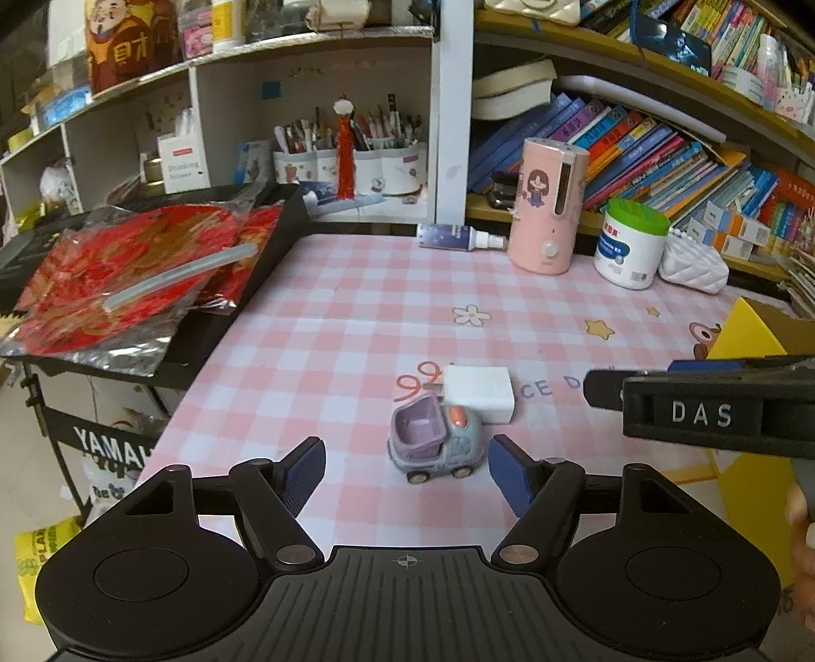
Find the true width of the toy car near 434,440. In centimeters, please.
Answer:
5.9 cm
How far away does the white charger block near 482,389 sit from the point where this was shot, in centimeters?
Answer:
27.1 cm
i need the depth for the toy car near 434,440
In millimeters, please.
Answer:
219 mm
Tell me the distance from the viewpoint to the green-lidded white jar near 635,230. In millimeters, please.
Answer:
394 mm
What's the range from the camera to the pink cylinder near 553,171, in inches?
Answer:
14.6 in
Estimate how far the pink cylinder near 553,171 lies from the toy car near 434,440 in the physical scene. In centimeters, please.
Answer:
33.0 cm
